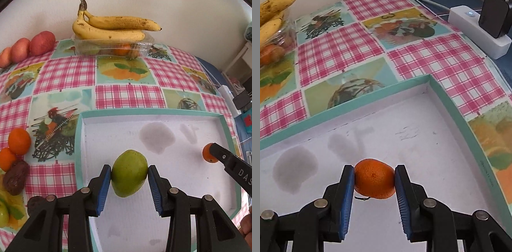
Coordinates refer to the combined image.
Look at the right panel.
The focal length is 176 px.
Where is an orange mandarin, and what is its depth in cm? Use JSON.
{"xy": [375, 182], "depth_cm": 11.2}
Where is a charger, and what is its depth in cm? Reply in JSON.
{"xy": [485, 26], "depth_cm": 19.3}
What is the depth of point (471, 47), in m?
0.21
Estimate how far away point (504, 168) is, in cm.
14.4
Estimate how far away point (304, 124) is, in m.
0.17
